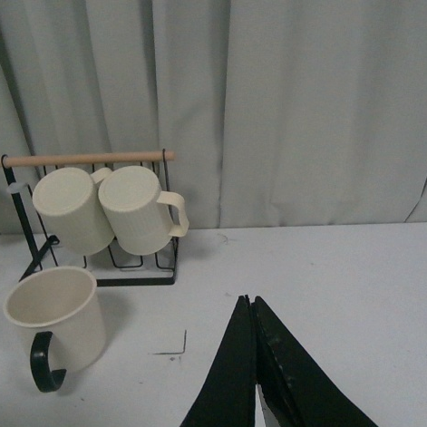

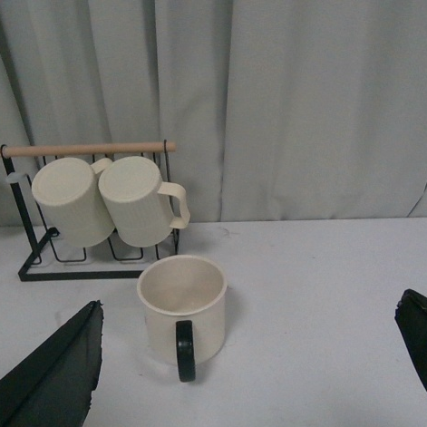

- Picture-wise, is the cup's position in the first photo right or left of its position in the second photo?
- Left
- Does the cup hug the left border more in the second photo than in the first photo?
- No
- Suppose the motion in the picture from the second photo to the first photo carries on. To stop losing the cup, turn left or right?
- Left
